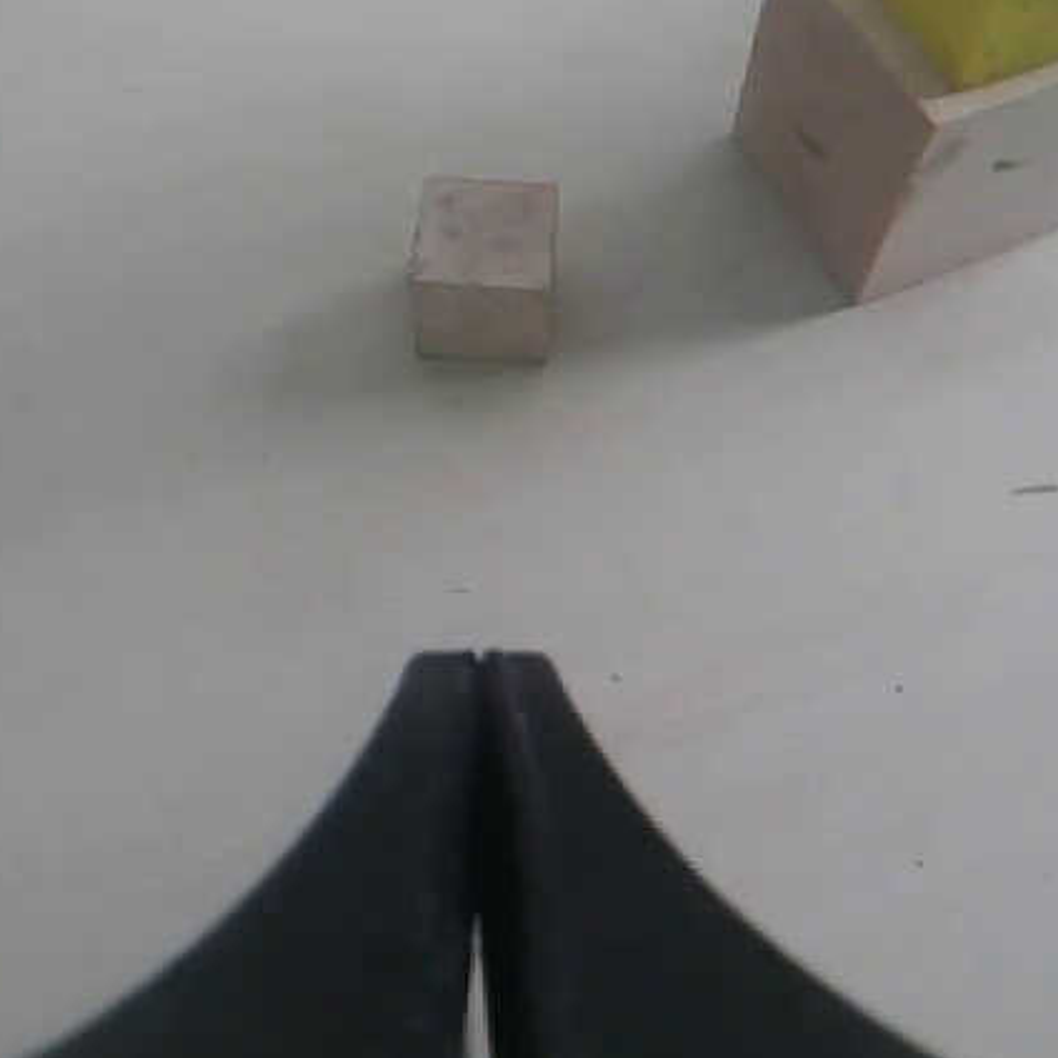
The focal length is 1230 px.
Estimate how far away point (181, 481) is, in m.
0.354
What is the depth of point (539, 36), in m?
0.440
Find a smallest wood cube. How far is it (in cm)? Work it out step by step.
Position in the image: (488, 266)
Opposite edges: (479, 360), (484, 180)
Span in pixels = sqrt((484 - 479)^2 + (360 - 180)^2) = 180 px
Actual span: about 5.3 cm
Distance = focal length * actual span / span in pixels = 1230 * 5.3 / 180 = 36.2 cm
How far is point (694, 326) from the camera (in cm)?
37.7
